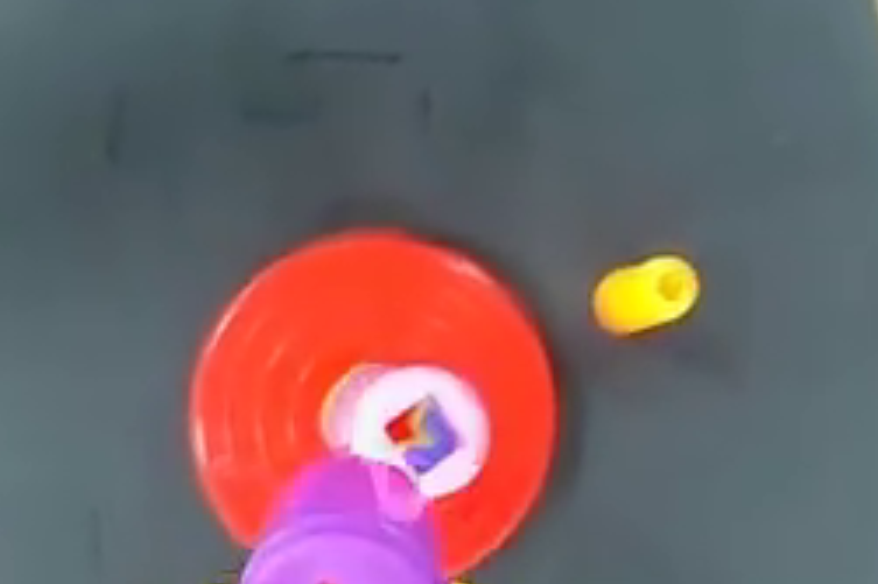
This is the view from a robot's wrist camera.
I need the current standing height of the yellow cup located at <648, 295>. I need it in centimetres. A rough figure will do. 5
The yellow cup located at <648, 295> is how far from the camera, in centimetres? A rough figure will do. 32
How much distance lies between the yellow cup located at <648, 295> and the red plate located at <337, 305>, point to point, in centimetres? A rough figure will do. 14
